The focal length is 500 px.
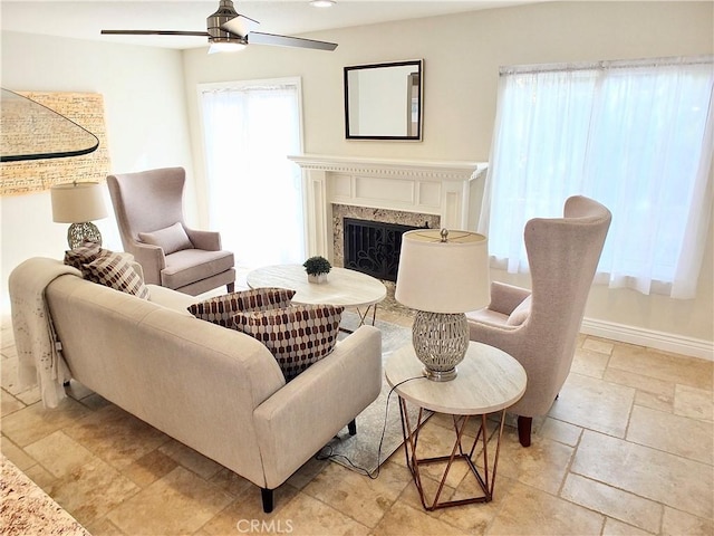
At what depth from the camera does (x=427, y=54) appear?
4.20m

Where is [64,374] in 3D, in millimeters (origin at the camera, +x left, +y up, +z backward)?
(1722, -626, -2926)

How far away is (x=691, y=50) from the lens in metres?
3.19

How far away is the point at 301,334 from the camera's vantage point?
2.17 m

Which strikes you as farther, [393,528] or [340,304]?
[340,304]

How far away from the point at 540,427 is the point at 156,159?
5.05 m

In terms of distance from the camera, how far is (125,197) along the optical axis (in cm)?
449

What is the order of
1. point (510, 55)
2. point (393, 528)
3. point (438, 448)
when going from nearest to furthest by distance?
point (393, 528) → point (438, 448) → point (510, 55)

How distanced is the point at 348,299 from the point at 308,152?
2.35 meters

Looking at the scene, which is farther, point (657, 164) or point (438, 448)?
point (657, 164)

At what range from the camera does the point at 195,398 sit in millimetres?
2148

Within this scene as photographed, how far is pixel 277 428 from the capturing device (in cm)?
197

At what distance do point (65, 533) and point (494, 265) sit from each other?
3.79 m

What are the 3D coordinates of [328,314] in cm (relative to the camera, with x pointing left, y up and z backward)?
(13, -21, -221)

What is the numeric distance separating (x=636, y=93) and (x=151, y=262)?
393 cm

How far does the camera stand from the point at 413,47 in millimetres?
4254

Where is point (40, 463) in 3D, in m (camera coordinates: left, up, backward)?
(1.60, -0.99, -2.51)

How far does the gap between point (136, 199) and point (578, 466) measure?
411 centimetres

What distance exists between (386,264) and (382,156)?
1.02 meters

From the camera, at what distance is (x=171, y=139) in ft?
19.5

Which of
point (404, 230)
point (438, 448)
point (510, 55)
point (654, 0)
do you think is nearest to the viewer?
point (438, 448)

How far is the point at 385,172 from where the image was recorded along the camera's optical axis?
4504mm

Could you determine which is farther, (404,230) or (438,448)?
(404,230)
